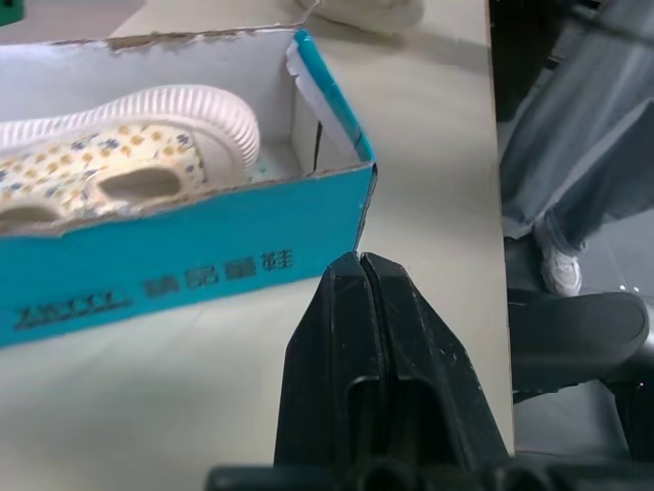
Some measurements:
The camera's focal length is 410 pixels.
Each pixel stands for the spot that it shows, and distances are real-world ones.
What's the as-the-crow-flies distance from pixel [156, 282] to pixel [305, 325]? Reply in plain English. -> Roughly 14.8cm.
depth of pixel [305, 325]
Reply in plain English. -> I'd say 7.4cm.
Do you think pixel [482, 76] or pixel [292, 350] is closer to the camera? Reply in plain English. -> That would be pixel [292, 350].
